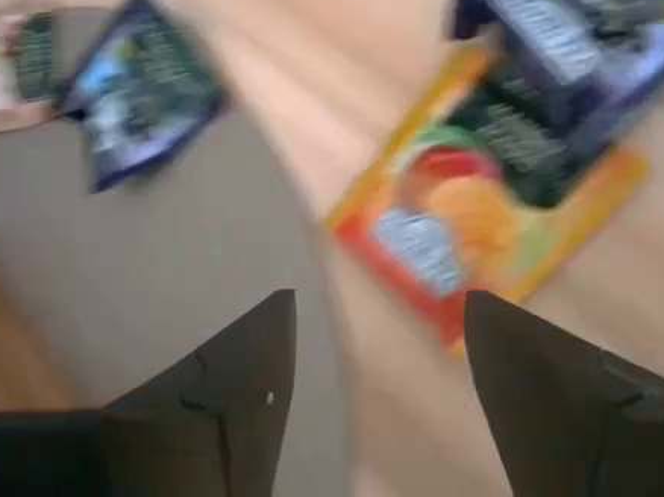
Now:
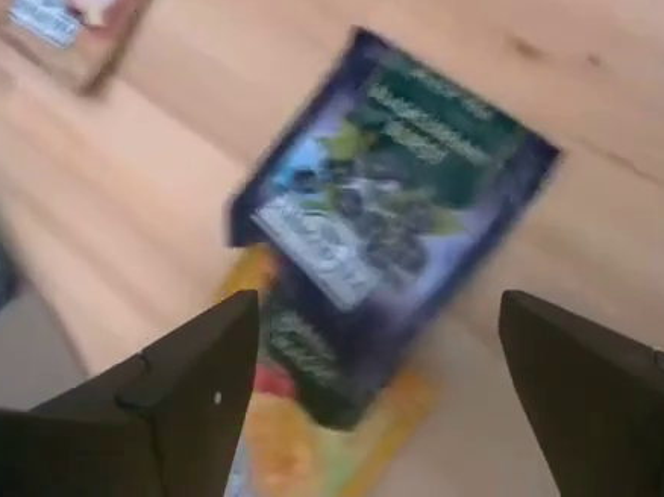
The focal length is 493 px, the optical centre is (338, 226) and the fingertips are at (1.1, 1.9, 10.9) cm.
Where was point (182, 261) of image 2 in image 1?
[392, 71]
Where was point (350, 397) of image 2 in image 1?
[556, 177]
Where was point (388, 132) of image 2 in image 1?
out of view
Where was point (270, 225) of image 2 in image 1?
[498, 6]
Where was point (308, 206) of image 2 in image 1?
out of view
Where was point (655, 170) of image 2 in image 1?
out of view
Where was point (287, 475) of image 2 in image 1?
[487, 247]
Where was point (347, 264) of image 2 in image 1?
[572, 43]
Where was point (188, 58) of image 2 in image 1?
out of view
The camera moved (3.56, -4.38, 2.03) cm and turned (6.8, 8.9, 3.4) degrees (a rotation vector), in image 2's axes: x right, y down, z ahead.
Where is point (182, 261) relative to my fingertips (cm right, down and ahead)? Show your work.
Same point in image 1: (392, 71)
Lens distortion: small
Without the rotation = (392, 71) rotated by (-6.8, -8.9, -3.4) degrees = (307, 133)
Parallax in y = 133 - 261 = -128 px
Pixels from centre = 133 - 226 = -93 px
Depth = (focal length · move down - pixels from centre · move ahead) / parallax = (493 · (-4.38) - (-93) · 2.03) / (-128) = (-2159.34 - (-188.79)) / (-128) = -1970.55 / (-128) = 15.4 cm
Right of the camera = (x - centre x) · depth / focal length = (182 - 338) · 15.4 / 493 = -4.9 cm
Down from the camera = (y - centre y) · depth / focal length = (261 - 226) · 15.4 / 493 = 1.1 cm
Offset = (right, down, depth) - fingertips = (-4.9, 1.1, 15.4) - (1.1, 1.9, 10.9) = (-6.0, -0.8, 4.5) cm
If I closed now, would that point be between the fingertips? no
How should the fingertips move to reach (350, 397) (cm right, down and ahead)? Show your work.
Same point in image 1: (556, 177)
Lens distortion: small
Without the rotation = (556, 177) rotated by (-6.8, -8.9, -3.4) degrees = (467, 227)
Parallax in y = 227 - 397 = -170 px
Pixels from centre = 227 - 226 = 1 px
Depth = (focal length · move down - pixels from centre · move ahead) / parallax = (493 · (-4.38) - 1 · 2.03) / (-170) = (-2159.34 - 2.03) / (-170) = -2161.37 / (-170) = 12.7 cm
Right of the camera = (x - centre x) · depth / focal length = (350 - 338) · 12.7 / 493 = 0.3 cm
Down from the camera = (y - centre y) · depth / focal length = (397 - 226) · 12.7 / 493 = 4.4 cm
Offset = (right, down, depth) - fingertips = (0.3, 4.4, 12.7) - (1.1, 1.9, 10.9) = (-0.8, 2.5, 1.8) cm
If I closed now, would that point be between the fingertips? no
